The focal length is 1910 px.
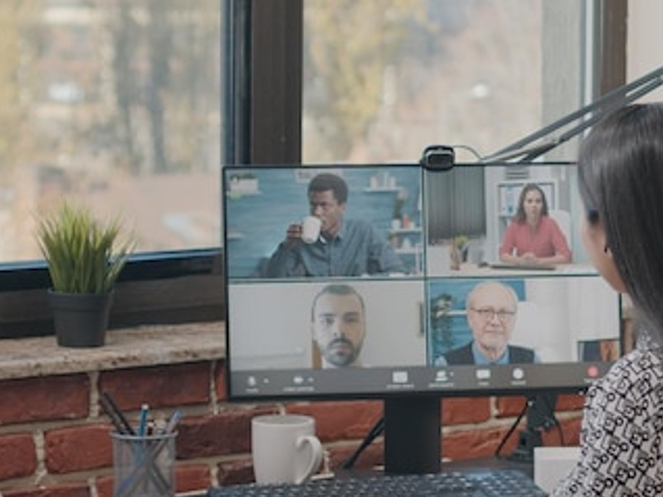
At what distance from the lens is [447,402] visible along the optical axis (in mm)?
3007

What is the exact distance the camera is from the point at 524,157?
2.77 meters

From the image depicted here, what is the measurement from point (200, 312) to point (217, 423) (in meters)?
0.23

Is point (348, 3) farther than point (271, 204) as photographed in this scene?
Yes

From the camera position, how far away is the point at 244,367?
103 inches

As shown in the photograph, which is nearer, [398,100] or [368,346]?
[368,346]

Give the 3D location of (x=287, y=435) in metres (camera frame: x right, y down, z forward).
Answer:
(-0.06, 0.26, 2.70)

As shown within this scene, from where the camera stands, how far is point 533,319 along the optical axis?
2.68 m

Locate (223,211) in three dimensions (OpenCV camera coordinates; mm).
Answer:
(-147, -51, 2601)

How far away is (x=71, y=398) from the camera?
8.90 ft

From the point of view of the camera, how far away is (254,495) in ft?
8.41

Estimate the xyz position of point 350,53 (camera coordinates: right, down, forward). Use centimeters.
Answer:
(3, -32, 310)

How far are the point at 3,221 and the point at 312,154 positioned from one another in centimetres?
53

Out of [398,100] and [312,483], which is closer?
[312,483]

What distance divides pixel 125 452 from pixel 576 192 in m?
0.72

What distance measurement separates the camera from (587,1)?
3.32 meters

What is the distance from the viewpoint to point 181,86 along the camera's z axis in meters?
2.97

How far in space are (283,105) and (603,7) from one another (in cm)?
65

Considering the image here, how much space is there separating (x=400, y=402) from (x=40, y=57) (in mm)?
734

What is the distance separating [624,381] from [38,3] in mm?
1218

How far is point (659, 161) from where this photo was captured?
6.63 feet
